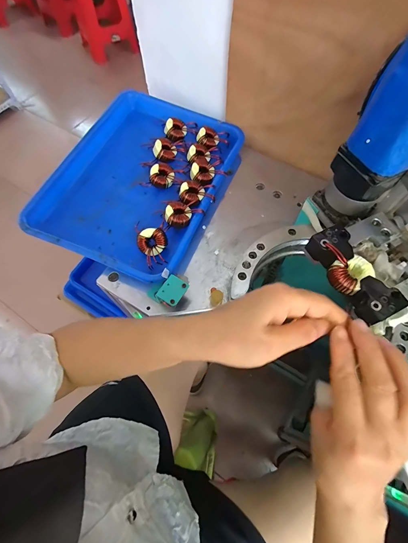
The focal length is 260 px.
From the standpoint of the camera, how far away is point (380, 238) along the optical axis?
0.29 meters

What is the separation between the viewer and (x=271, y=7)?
0.34 m

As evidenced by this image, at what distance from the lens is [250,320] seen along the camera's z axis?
0.684 feet

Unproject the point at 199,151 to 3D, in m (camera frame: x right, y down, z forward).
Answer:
(-0.008, -0.212, 0.463)

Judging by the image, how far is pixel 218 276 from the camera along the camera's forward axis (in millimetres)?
382

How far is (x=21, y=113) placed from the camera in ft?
6.99

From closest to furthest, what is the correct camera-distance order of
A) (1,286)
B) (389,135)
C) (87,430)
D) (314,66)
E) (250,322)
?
(250,322), (389,135), (314,66), (87,430), (1,286)

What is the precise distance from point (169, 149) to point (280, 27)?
228 mm

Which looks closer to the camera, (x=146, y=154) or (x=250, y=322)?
(x=250, y=322)

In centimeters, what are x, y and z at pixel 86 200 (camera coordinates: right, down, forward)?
(-19.4, -11.7, 43.5)

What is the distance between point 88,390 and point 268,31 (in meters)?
0.69

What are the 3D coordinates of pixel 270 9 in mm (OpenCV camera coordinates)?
(86, -338, 337)

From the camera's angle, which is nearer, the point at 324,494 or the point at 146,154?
the point at 324,494

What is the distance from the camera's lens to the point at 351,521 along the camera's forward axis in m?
0.22

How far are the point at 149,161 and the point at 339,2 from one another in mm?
321

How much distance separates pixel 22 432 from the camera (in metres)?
0.25

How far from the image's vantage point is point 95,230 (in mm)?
419

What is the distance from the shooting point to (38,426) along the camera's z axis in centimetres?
49.2

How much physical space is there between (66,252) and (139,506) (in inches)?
61.32

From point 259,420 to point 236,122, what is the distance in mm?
1068

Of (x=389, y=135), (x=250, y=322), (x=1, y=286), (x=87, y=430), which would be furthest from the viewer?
(x=1, y=286)

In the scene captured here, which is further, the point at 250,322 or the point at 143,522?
the point at 143,522

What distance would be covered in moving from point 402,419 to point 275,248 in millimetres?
237
